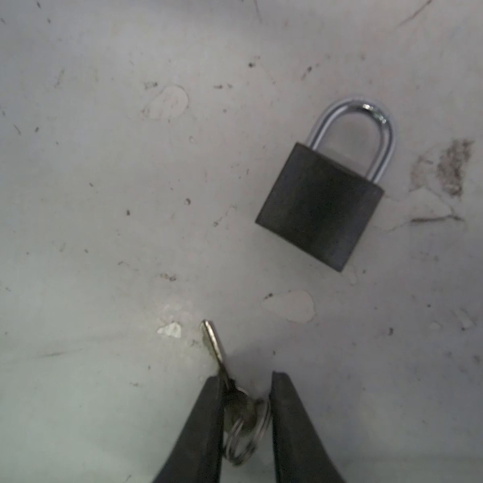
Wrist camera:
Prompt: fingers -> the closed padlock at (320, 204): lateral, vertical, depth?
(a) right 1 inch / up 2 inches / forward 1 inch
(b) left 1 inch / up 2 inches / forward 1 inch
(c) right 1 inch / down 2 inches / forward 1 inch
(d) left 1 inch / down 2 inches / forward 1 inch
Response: a

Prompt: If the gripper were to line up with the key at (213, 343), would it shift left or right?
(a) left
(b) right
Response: a

